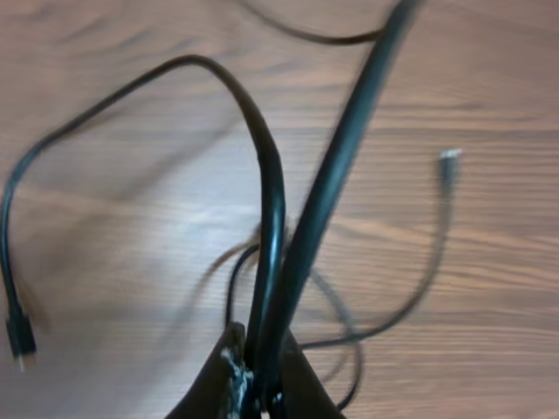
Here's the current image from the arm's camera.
pixel (285, 157) camera distance: 0.288 m
greater camera distance (pixel (278, 373), pixel (528, 312)): Pixel (528, 312)
pixel (224, 317) distance from viewpoint: 0.262 m
depth reading for pixel (460, 383): 0.327 m
